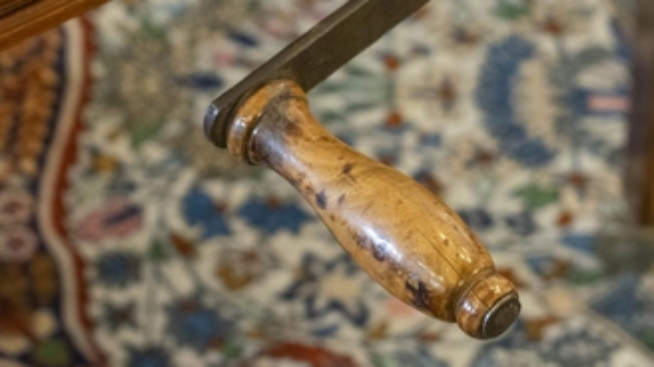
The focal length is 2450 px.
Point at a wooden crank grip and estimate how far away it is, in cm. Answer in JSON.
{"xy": [377, 214], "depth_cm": 67.1}
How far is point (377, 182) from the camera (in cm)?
67.8
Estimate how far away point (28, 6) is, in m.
0.75
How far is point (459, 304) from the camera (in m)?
0.66
